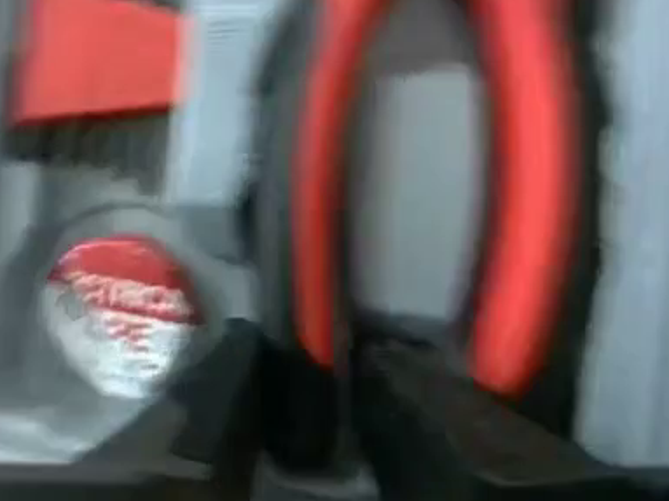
Q: what's the real distance pixel column 650, row 398 to pixel column 367, row 238
Measure in m. Use a full sentence.
A: A straight line from pixel column 650, row 398 to pixel column 367, row 238 would be 0.050 m long.
Q: what's the real distance pixel column 449, row 2 to pixel column 154, row 367
Measure in m. Use a full sentence.
A: A straight line from pixel column 449, row 2 to pixel column 154, row 367 would be 0.081 m long.
Q: what's the real distance pixel column 641, row 133 to pixel column 416, row 262
Measure in m. Use a full sentence.
A: A straight line from pixel column 641, row 133 to pixel column 416, row 262 would be 0.040 m long.
Q: From this vantage point, how far off is pixel column 416, row 262? Measure in m. Use a full sentence.
A: Pixel column 416, row 262 sits 0.099 m from the camera.
